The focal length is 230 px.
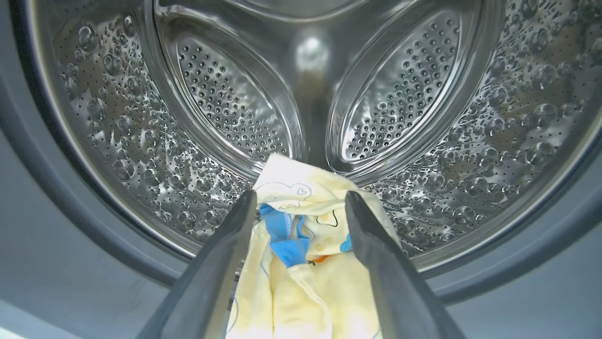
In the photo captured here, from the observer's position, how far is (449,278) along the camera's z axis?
0.154 m

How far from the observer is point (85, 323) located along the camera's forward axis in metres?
0.124

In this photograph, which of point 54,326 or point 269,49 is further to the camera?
point 269,49

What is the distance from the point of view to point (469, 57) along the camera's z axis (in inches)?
12.14

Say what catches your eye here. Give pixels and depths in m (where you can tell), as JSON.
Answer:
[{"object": "clothes", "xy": [301, 282], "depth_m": 0.164}, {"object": "steel drum", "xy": [235, 103]}]

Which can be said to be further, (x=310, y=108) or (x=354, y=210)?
(x=310, y=108)

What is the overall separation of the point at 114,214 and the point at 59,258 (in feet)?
0.153

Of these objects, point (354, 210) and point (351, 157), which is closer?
point (354, 210)

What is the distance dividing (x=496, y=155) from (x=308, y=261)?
0.869ft

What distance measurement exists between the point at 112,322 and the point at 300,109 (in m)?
0.346

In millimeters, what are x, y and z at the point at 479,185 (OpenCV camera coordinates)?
(221, 9, 279)

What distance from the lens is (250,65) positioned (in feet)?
1.169

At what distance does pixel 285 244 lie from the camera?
7.04 inches

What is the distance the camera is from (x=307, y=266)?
17.5 centimetres

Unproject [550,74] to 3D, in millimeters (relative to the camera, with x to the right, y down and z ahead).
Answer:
(257, -106, 222)

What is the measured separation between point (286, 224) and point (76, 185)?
153 mm

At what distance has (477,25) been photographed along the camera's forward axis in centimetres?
29.3

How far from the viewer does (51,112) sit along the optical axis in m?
0.143
